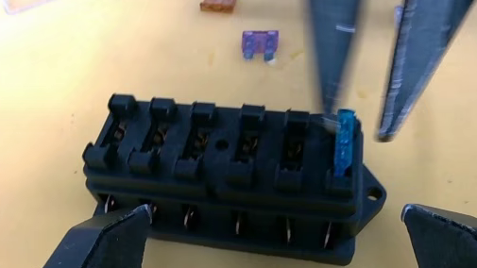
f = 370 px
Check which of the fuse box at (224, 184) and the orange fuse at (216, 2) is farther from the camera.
the orange fuse
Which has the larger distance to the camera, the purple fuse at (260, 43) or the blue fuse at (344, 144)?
the purple fuse
